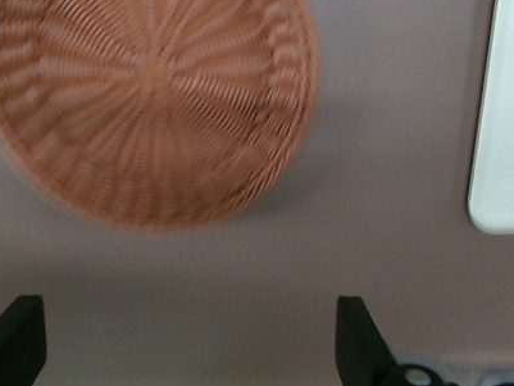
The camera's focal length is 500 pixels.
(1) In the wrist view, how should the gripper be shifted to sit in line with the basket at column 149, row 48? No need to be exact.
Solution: Left 6 cm; up 9 cm.
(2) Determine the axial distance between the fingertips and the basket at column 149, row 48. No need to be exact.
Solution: 32 cm.
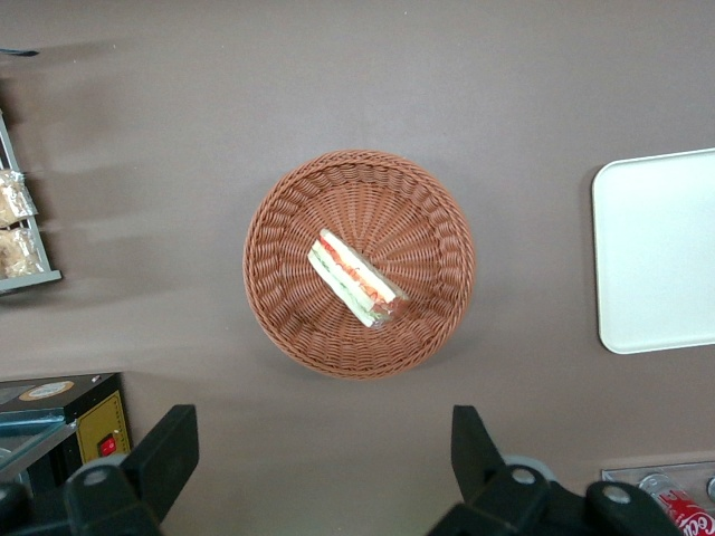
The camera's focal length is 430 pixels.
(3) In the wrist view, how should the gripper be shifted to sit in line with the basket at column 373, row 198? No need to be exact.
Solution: Right 3 cm; up 8 cm.
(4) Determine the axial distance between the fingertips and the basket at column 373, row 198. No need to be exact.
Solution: 44 cm.
